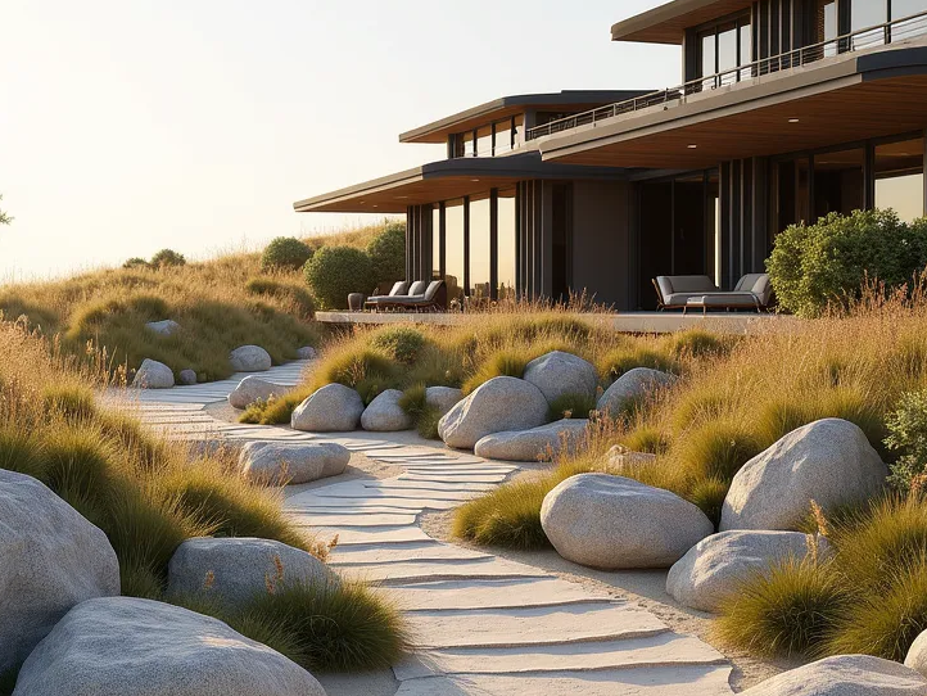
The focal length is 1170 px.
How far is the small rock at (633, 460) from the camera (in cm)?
858.6
